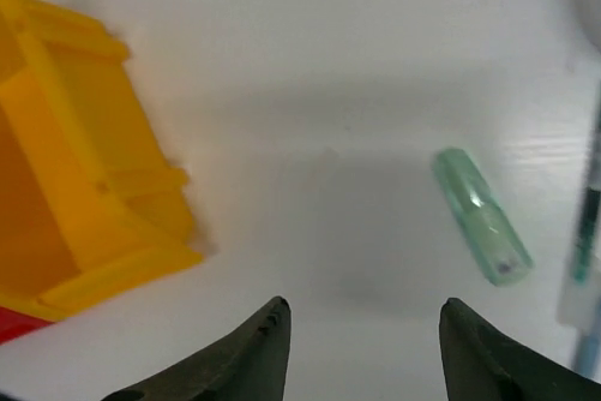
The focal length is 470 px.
> Hey, quick one: is the yellow container at [53, 183] or the pale-green stick at [482, 216] farther from the gripper's fingertips?
The yellow container
> Horizontal position check: is the green pen at [595, 189] right or left of the yellow container at [53, 183] in the image?
Right
> Can you tell me whether moving the gripper 6.7 cm forward would bring its fingertips beyond the green pen at [595, 189]? Write 1 for yes and 0 for no.
0
